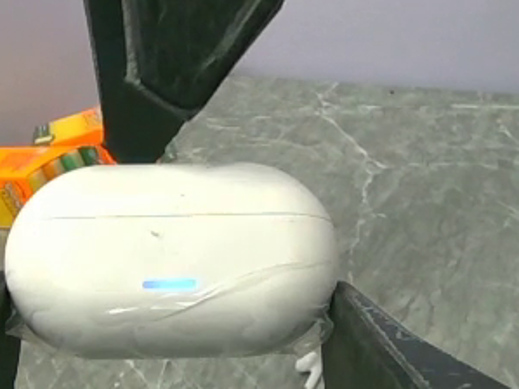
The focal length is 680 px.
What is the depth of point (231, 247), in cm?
12.8
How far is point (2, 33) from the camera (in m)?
0.815
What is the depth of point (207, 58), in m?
0.120
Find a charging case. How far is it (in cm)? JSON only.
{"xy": [150, 261], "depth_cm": 12.7}
